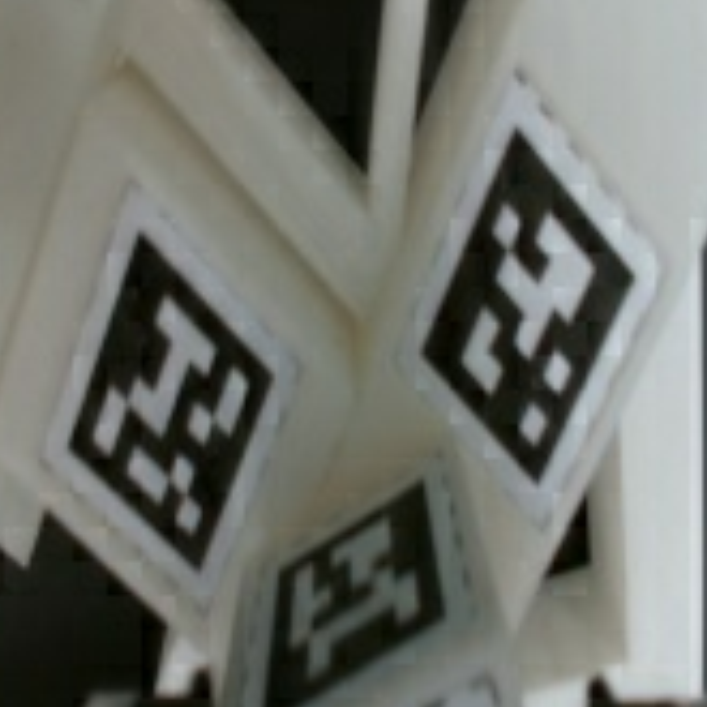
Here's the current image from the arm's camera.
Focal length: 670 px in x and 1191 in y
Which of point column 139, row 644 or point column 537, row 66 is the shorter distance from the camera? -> point column 537, row 66
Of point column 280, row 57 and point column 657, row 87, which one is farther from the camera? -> point column 280, row 57
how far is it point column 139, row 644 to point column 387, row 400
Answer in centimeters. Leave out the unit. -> 14
